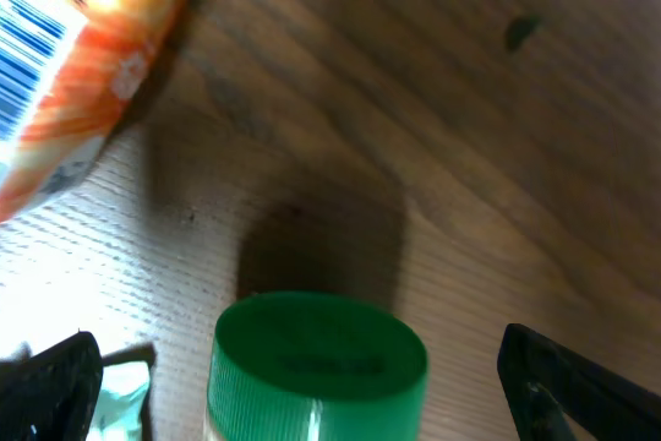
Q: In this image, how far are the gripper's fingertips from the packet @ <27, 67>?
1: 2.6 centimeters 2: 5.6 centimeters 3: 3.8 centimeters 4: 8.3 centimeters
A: 4
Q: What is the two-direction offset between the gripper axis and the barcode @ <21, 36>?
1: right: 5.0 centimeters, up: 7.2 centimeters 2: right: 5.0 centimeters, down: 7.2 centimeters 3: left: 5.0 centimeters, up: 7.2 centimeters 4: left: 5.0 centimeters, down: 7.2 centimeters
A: 3
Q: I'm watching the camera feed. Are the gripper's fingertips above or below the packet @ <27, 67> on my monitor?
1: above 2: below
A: 2
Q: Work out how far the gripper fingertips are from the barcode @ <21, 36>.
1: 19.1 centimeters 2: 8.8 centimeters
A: 2
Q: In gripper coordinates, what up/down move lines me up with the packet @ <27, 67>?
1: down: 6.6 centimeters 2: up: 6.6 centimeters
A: 2
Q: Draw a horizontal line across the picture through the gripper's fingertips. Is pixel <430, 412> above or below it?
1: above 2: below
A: 2
